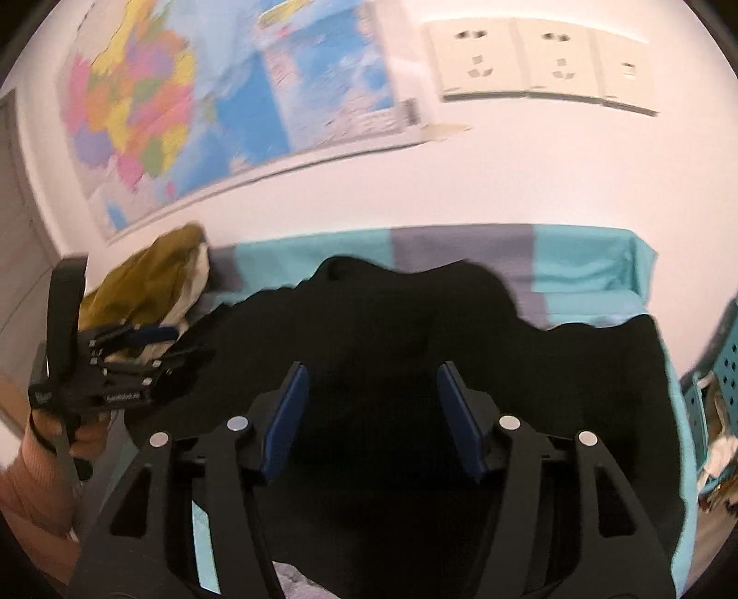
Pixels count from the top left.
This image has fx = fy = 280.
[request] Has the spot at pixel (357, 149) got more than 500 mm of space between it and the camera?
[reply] no
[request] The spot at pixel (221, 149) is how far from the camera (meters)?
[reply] approx. 0.310 m
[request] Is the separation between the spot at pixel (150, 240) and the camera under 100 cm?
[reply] yes
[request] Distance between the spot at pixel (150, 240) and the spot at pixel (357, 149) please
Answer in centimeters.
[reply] approx. 53.3 cm
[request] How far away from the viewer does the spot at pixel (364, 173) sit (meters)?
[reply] approx. 0.294 m
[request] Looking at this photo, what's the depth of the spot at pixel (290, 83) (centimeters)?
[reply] approx. 23.2 cm
